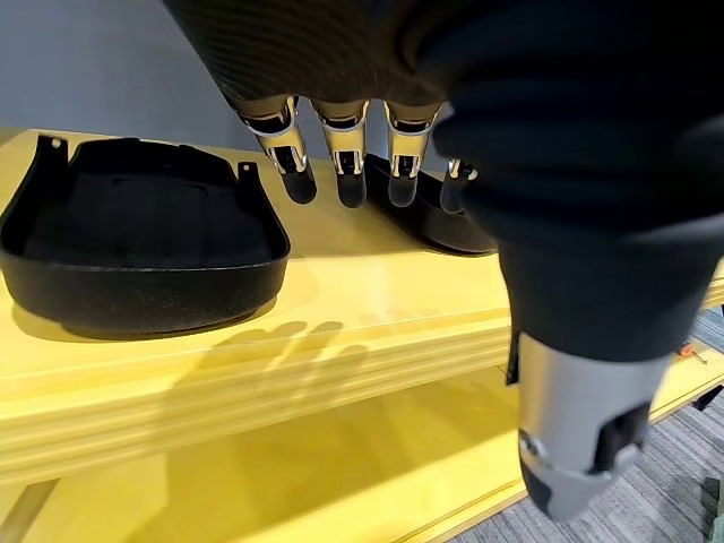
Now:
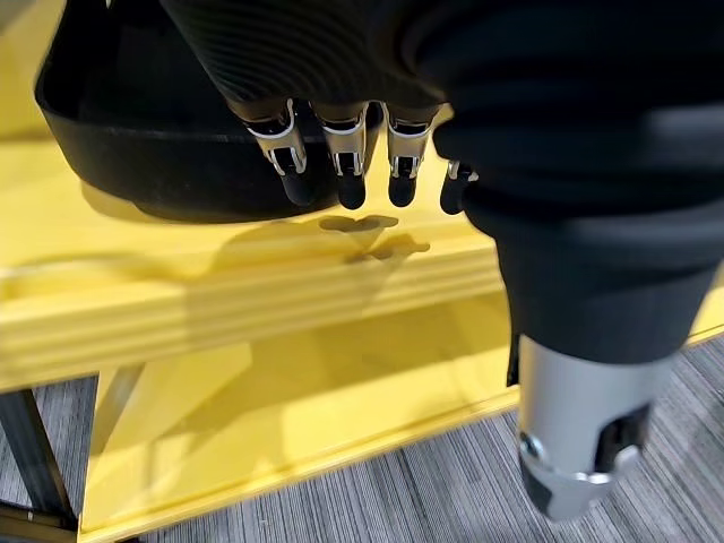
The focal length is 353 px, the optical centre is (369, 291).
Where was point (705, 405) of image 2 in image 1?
[654, 505]
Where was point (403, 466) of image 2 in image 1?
out of view
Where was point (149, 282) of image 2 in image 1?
[67, 397]
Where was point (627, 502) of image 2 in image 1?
out of view
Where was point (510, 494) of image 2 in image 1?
out of view
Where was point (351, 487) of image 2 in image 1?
out of view
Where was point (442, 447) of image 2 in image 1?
out of view
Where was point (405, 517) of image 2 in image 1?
out of view
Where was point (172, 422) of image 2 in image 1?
out of view
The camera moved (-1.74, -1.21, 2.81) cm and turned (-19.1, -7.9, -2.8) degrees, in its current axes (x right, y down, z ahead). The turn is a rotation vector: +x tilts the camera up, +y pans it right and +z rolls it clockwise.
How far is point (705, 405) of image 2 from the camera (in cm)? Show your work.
In image 1: (654, 505)
Lens distortion: small
With the camera's turn undone = (654, 505) rotated by (19.1, 7.9, 2.8) degrees = (686, 396)
Parallax in x = 686 − 705 = -19 px
Pixels from centre = 686 − 369 = 317 px
Depth = (focal length × move right − pixels from centre × move ahead) ÷ parallax = (353 × (-1.74) − 317 × 2.81) ÷ (-19) = (-614.22 − 890.77) ÷ (-19) = -1504.99 ÷ (-19) = 79.2 cm
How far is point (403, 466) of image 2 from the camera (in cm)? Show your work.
In image 1: out of view, so can't triangulate
Estimated depth ≈ 58.9 cm
